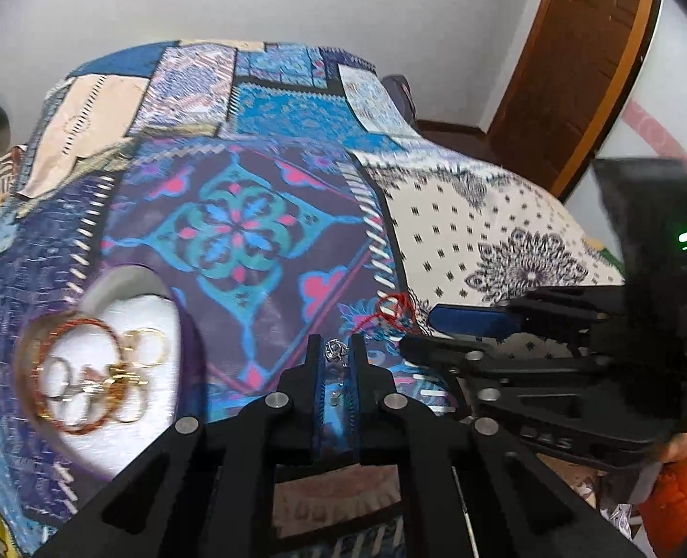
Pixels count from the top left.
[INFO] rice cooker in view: No.
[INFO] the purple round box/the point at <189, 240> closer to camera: The purple round box.
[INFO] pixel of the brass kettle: No brass kettle in this image.
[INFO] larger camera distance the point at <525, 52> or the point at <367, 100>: The point at <525, 52>.
